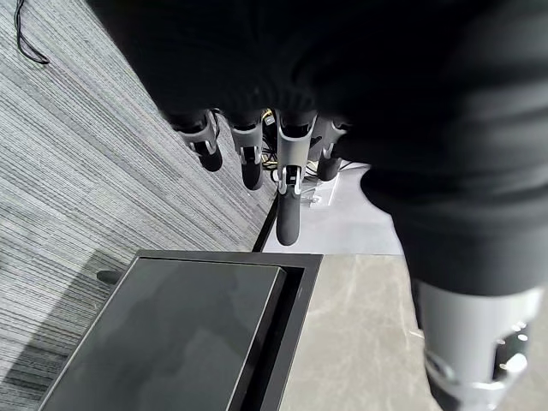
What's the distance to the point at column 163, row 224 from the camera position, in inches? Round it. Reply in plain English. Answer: From where the picture was taken, the point at column 163, row 224 is about 31 inches away.
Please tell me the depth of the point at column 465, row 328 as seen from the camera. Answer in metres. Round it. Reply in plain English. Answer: Seen from the camera, the point at column 465, row 328 lies at a depth of 0.06 metres.
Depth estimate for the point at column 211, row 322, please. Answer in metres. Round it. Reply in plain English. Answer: From the viewpoint of this photo, the point at column 211, row 322 is 0.28 metres away.
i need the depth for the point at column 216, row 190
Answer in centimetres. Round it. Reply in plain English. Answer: Along the camera's viewing axis, the point at column 216, row 190 is 91 centimetres out.
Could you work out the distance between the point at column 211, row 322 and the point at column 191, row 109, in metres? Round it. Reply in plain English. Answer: The vector from the point at column 211, row 322 to the point at column 191, row 109 has a length of 0.25 metres.
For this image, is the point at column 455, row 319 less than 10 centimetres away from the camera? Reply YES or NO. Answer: YES
